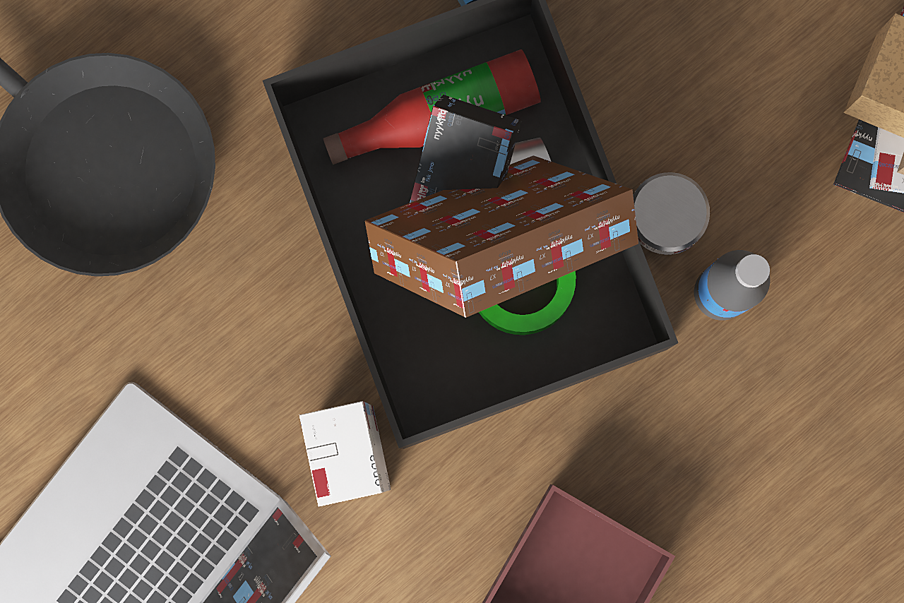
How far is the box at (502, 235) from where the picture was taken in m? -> Looks like 1.71 m.
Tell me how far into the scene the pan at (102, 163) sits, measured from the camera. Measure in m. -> It's 1.97 m away.
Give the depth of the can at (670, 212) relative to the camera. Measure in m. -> Close to 1.93 m.
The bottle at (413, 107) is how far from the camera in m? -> I'd estimate 1.91 m.
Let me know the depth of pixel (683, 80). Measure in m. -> I'd say 1.97 m.
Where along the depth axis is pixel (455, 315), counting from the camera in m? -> About 1.95 m from the camera.
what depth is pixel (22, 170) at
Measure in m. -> It's about 1.97 m away.
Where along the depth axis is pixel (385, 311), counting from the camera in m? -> Approximately 1.95 m.
